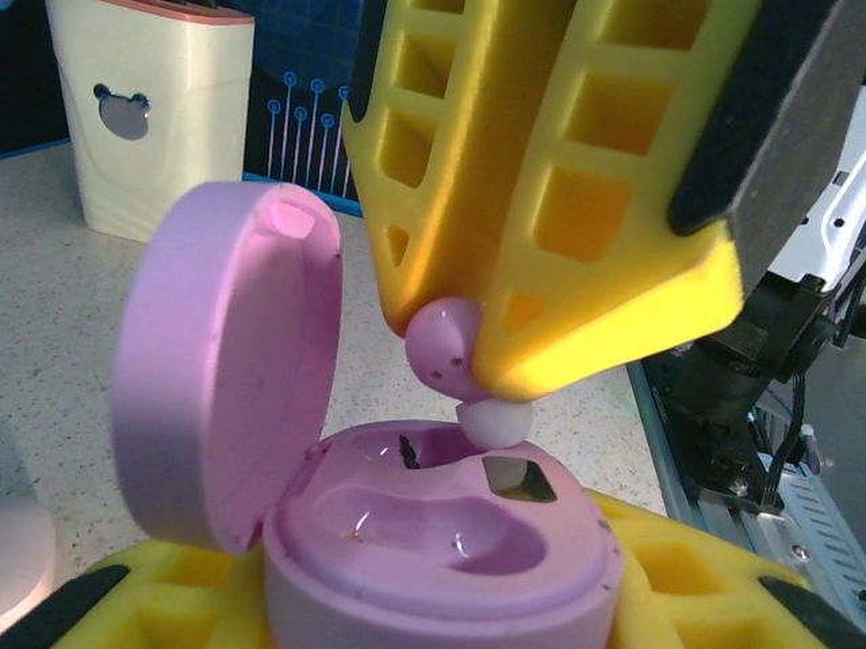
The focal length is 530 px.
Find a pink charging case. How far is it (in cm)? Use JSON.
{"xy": [470, 548], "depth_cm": 5.9}
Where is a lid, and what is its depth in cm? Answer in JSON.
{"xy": [209, 267], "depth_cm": 4.3}
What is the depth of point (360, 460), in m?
0.073
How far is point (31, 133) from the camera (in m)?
0.655
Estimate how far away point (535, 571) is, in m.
0.049
